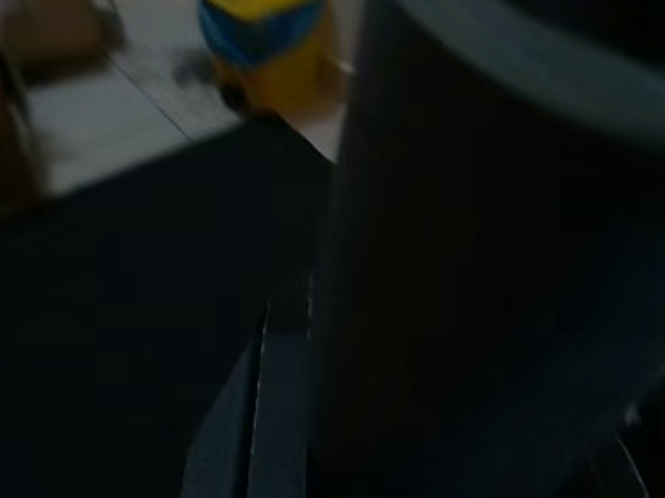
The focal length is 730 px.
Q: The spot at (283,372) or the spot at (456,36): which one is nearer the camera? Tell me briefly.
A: The spot at (456,36) is nearer.
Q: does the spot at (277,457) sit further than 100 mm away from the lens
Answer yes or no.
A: no
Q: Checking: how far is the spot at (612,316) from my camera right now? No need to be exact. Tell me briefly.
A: Estimated at 50 mm.
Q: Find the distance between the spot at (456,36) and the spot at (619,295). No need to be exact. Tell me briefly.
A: About 20 mm.
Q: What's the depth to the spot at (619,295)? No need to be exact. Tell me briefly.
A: Roughly 49 mm.
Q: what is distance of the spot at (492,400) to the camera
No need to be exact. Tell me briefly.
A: Close to 57 mm.
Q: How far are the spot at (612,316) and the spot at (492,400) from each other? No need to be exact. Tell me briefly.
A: It comes to 12 mm.
